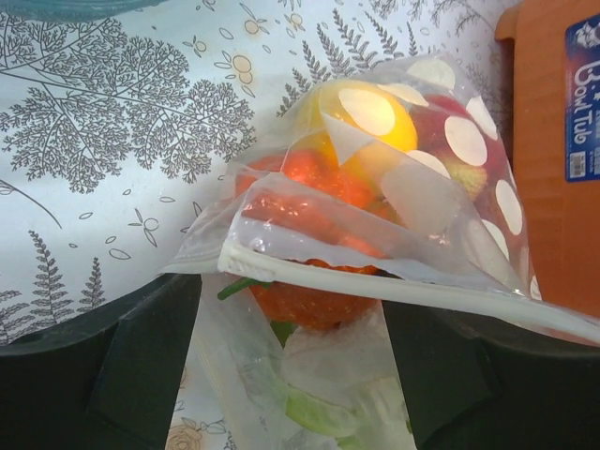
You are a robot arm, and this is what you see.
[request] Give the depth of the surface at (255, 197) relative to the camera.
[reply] Its depth is about 4.4 in.
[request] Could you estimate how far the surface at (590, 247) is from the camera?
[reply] The surface at (590, 247) sits about 10.4 in away.
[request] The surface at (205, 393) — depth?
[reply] 7.9 in from the camera.
